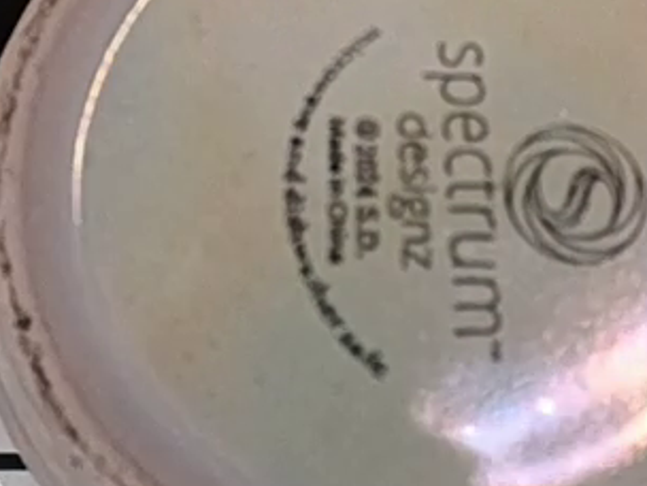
In this picture, how far from the camera is point column 384, row 45? (in inches) Reply in plain English.
The camera depth at point column 384, row 45 is 2.4 inches.

How far are point column 416, row 192 and point column 543, row 116 from each other? (in inches) Reply in plain English.
A string stretched from point column 416, row 192 to point column 543, row 116 would measure 0.5 inches.

camera to point column 543, row 116 distance pls
(in inches) Reply in plain English.
Along the camera's viewing axis, point column 543, row 116 is 2.3 inches out.

Estimate depth: point column 616, row 143. (in inches) Reply in plain English.
The camera's distance to point column 616, row 143 comes out to 2.3 inches.

